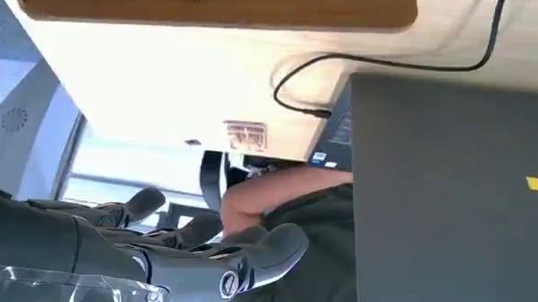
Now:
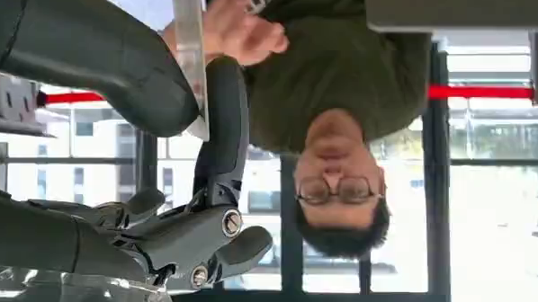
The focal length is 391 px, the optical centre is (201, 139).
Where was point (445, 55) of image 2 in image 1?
hidden
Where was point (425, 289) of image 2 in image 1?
out of view
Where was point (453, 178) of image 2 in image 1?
out of view
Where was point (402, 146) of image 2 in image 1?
out of view
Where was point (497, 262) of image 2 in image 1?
out of view
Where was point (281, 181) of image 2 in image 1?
out of view
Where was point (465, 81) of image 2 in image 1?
hidden
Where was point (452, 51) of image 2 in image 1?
hidden
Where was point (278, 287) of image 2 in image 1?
out of view
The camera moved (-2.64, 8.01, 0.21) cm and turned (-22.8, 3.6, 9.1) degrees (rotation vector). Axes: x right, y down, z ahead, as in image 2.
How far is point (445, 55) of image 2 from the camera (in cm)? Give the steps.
Same point in image 1: hidden, so can't triangulate
Depth by eye ≈ 303.1 cm
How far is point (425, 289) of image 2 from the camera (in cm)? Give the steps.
Same point in image 1: out of view, so can't triangulate
Depth by eye ≈ 295.4 cm
